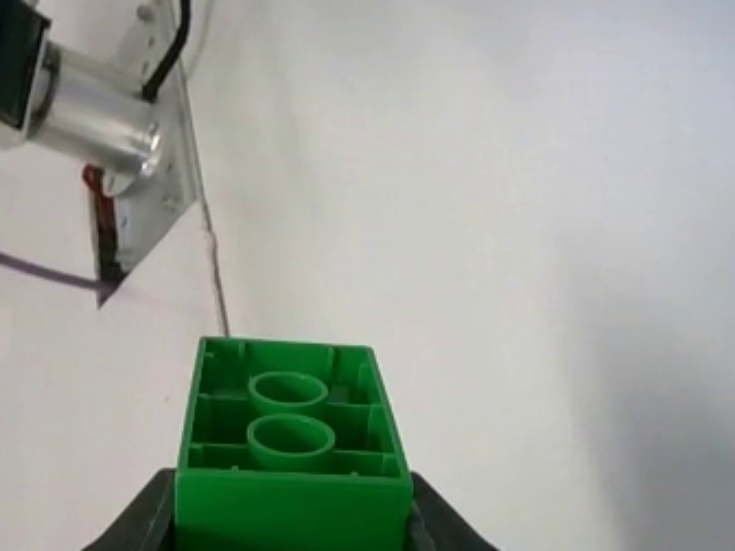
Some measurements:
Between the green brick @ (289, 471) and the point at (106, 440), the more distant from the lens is the point at (106, 440).
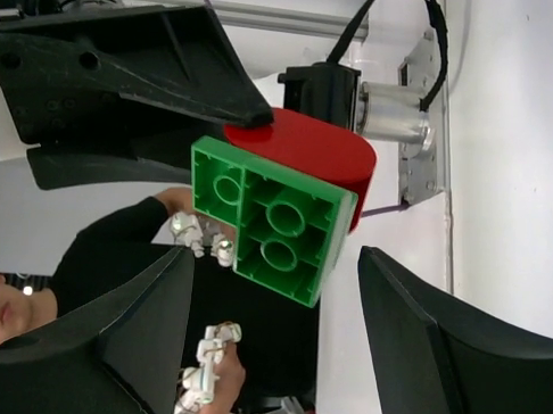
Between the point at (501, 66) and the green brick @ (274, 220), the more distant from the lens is the point at (501, 66).
